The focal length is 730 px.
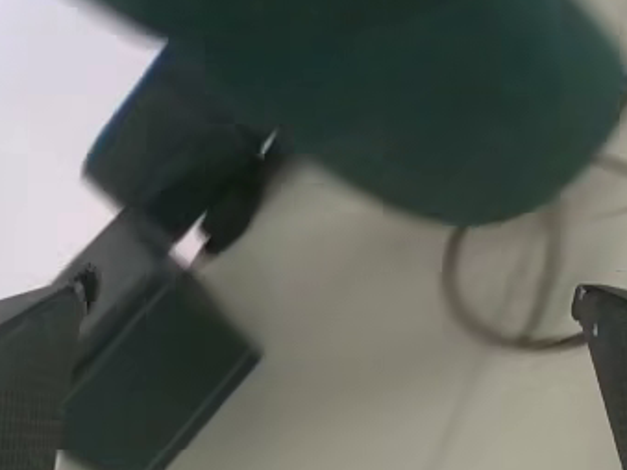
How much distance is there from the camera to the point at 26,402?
0.259ft

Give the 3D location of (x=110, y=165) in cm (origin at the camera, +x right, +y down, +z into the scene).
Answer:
(-16.6, -5.7, 58.6)

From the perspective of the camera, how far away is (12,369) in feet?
0.244

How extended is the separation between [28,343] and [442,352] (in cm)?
27.1

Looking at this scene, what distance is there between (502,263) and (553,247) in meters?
0.026

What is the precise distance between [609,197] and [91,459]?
0.319m

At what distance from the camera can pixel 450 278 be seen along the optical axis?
365mm

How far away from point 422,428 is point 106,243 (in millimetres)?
320

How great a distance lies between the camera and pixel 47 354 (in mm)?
86

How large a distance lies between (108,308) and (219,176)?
0.648ft

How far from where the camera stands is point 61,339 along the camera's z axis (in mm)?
92

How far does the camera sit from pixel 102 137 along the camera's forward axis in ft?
1.923

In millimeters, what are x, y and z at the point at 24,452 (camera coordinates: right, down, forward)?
(-32, 24, 78)

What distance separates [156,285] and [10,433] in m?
0.354

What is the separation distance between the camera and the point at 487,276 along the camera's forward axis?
344 mm

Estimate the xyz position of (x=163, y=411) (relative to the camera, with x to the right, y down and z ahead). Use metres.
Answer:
(-0.092, 0.108, 0.440)

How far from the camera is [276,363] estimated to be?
1.470ft

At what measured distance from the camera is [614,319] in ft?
0.321
